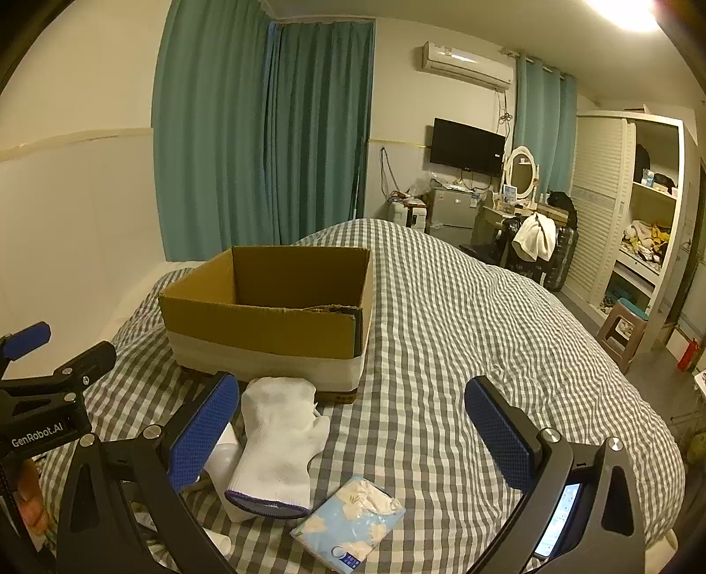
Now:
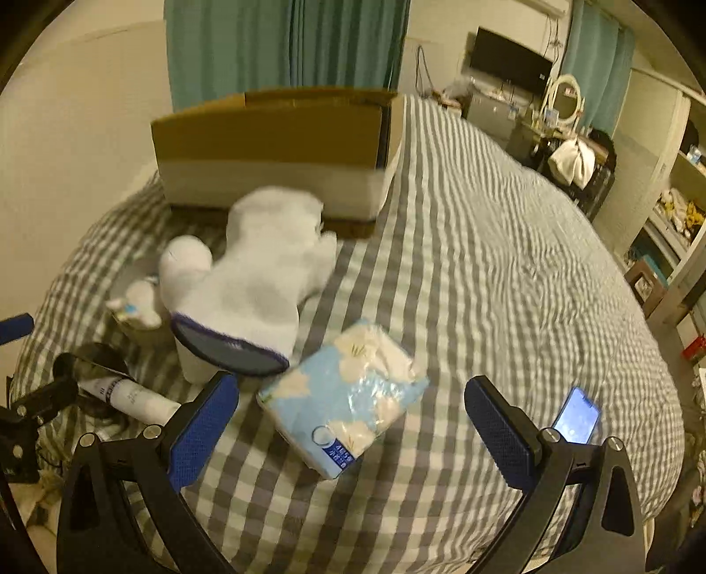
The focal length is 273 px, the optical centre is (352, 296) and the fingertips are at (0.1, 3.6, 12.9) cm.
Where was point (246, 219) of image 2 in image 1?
[260, 409]
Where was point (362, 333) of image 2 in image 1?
[356, 487]
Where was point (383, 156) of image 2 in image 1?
[359, 345]
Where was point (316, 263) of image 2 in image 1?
[316, 440]
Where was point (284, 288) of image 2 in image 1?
[298, 462]
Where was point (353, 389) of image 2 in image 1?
[354, 523]
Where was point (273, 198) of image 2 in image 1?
[278, 389]
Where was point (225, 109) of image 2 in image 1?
[226, 305]
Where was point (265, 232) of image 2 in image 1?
[276, 419]
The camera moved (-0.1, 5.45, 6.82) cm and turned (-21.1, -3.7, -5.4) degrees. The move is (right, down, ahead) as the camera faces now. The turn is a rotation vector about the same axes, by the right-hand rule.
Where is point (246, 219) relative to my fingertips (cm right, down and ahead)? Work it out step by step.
Match in image 1: (260, 409)
Lens distortion: too large to triangulate
Depth by eye ≈ 15.6 cm
Right of the camera ≈ -6.6 cm
Down from the camera ≈ -4.8 cm
From the fingertips = (right, down, depth) − fingertips = (-6.6, -4.8, 15.6) − (0.1, 3.6, 12.9) = (-6.7, -8.4, 2.7) cm
Between the fingers? no
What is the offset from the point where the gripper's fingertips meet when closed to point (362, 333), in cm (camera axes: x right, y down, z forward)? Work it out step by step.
Match in image 1: (356, 487)
Lens distortion: too large to triangulate
Depth by eye ≈ 14.3 cm
Right of the camera = (x − centre x) × depth / focal length = (362 − 352) × 14.3 / 273 = 0.5 cm
Down from the camera = (y − centre y) × depth / focal length = (333 − 296) × 14.3 / 273 = 1.9 cm
From the fingertips = (right, down, depth) − fingertips = (0.5, 1.9, 14.3) − (0.1, 3.6, 12.9) = (0.4, -1.7, 1.4) cm
Between the fingers? no
